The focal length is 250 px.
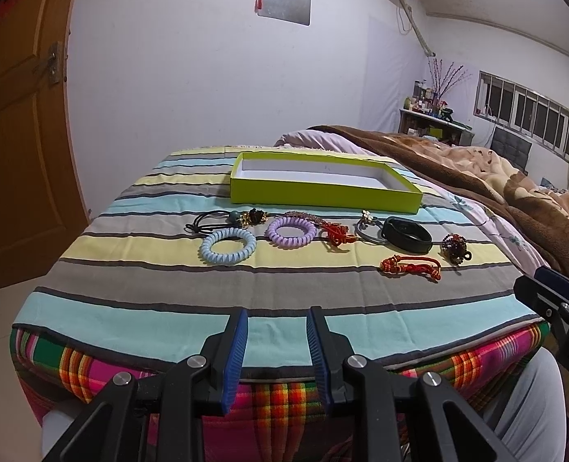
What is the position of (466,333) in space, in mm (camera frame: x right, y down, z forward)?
(153, 82, 155)

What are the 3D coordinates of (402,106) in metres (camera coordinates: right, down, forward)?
(1.232, -1.333, 2.208)

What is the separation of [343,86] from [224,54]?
0.973 meters

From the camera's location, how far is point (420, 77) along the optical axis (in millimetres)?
2159

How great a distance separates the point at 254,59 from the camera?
1.243m

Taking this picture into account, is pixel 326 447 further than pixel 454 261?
No

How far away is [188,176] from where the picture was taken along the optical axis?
41.4 cm

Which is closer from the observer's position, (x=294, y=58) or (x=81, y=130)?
(x=81, y=130)

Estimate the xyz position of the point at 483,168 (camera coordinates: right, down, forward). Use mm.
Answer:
(954, -319, 902)

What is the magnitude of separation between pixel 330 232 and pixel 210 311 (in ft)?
0.491

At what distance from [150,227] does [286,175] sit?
24.9 cm

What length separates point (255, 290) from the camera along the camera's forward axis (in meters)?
0.195

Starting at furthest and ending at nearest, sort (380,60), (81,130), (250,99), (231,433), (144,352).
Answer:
(380,60)
(250,99)
(81,130)
(144,352)
(231,433)

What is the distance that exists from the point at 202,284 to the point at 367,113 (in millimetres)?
2246

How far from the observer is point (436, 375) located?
2.46 inches

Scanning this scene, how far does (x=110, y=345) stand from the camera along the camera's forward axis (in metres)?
0.128

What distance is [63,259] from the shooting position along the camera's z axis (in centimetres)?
19.9

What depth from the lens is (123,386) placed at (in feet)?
0.184

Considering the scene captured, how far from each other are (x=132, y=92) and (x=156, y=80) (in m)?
0.142

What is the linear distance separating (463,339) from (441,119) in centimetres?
269.8

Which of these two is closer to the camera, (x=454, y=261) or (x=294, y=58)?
(x=454, y=261)

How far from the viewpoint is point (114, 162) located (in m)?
1.094

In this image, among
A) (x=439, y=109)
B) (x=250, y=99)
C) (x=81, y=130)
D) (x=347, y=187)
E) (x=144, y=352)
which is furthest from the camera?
(x=439, y=109)
